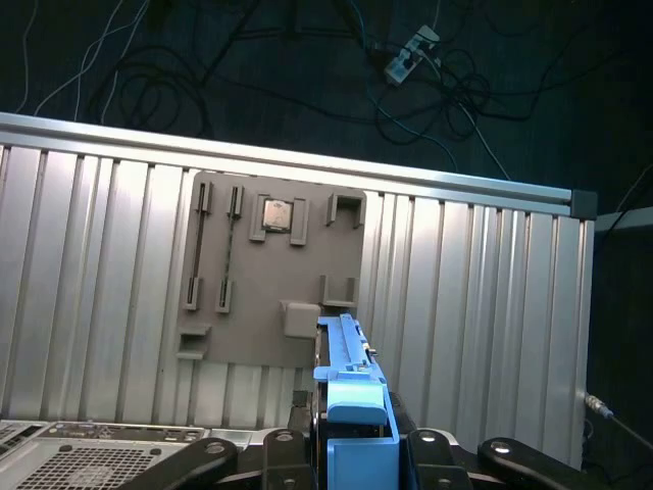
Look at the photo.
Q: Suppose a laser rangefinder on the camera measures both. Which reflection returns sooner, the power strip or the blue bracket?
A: the blue bracket
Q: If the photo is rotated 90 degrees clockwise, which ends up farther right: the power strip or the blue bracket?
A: the power strip
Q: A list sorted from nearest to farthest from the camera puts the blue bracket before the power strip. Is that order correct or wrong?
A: correct
